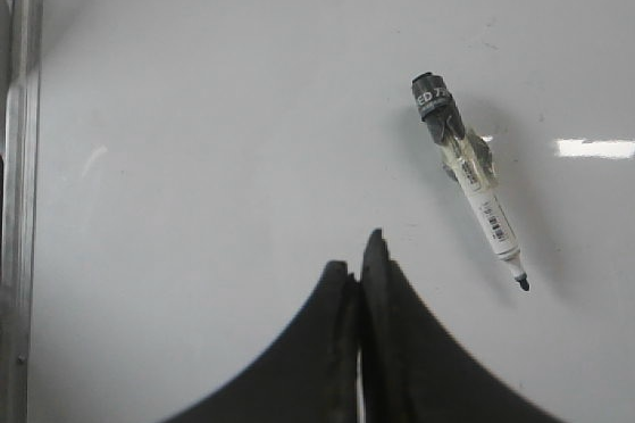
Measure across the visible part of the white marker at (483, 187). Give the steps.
Actual size: about 11.7 cm
Edges: (419, 75), (519, 248)
Size in pixels = sqrt((519 - 419)^2 + (248 - 75)^2) = 200 px
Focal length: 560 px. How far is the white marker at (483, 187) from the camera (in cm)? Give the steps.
Distance from the camera = focal length * actual size / size in pixels = 560 * 11.7 / 200 = 32.8 cm
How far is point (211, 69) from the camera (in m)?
0.364
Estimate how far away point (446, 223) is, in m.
0.347
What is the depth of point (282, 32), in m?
0.362
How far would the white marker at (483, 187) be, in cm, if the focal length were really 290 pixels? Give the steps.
Distance from the camera = focal length * actual size / size in pixels = 290 * 11.7 / 200 = 17.0 cm
